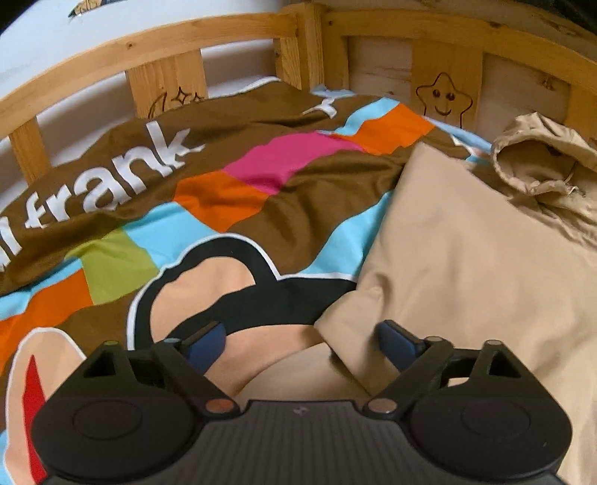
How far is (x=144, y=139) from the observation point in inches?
9.69

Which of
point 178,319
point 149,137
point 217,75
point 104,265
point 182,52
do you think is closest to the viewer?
point 178,319

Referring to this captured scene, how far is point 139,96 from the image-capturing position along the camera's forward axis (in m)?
0.295

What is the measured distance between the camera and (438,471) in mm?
36

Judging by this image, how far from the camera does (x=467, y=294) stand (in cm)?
15.4

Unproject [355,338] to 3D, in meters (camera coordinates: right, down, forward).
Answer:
(0.029, 0.044, 0.142)

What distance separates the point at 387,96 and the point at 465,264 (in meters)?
0.401

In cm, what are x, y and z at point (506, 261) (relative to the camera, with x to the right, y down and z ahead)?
(15.5, 0.4, 16.9)

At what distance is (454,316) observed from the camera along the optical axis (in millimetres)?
145

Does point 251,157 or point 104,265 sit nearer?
point 104,265

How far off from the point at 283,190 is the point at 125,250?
152 millimetres

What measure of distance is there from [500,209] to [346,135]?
19.8 cm

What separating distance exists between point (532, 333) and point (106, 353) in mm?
226

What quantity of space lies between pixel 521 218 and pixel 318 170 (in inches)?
7.72

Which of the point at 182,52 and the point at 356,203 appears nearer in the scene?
the point at 356,203

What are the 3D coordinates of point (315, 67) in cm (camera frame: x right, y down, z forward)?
(2.7, -37.4, 45.6)

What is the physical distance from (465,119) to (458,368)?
1.398 ft

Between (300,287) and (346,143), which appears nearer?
(300,287)

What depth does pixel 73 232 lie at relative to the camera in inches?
7.65

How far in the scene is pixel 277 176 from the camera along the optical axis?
0.743 ft

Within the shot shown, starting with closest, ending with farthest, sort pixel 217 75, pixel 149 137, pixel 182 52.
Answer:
pixel 149 137 < pixel 182 52 < pixel 217 75

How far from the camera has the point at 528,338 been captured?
12.9 cm

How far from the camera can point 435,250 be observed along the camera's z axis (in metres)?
0.176
